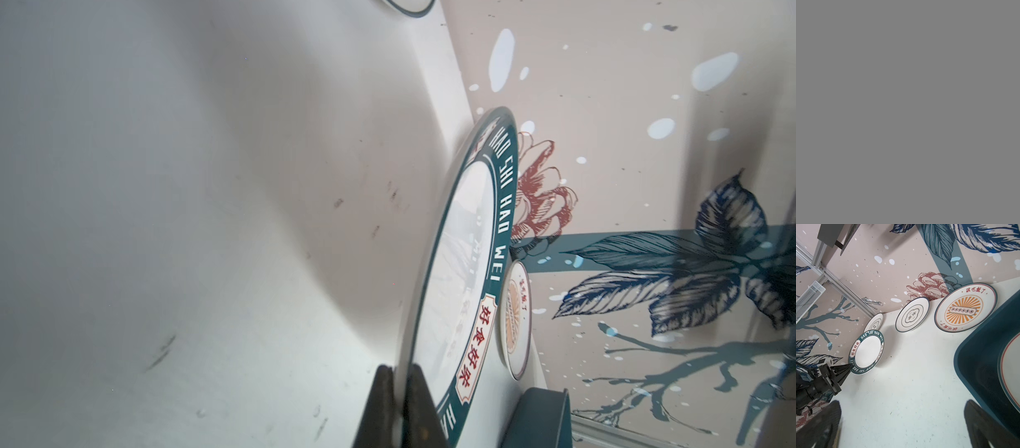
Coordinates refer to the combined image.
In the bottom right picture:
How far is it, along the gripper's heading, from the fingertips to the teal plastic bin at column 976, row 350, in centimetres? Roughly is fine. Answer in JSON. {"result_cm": 15}
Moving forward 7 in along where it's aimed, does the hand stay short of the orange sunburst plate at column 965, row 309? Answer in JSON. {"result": true}
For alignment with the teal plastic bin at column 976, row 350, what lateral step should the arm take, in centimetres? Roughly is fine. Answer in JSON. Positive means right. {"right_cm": 15}
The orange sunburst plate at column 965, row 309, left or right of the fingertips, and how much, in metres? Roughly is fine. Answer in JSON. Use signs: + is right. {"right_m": 0.19}
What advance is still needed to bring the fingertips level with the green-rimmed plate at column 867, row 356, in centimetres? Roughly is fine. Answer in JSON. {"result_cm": 36}
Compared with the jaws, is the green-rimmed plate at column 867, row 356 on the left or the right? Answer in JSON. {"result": "left"}
